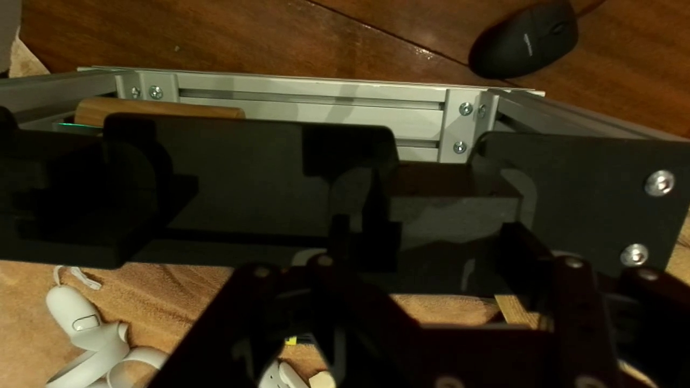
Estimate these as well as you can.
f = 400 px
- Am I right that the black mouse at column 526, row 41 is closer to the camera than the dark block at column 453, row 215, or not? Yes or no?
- No
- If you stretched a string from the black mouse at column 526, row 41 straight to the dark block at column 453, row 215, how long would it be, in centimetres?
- Just about 31.7 cm.
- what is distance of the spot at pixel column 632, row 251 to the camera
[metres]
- 0.211 m.
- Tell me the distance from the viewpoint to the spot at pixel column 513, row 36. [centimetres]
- 39.4 cm.
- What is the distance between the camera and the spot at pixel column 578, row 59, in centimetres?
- I'd say 43.0 cm.
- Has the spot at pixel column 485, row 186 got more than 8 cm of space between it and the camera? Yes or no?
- Yes
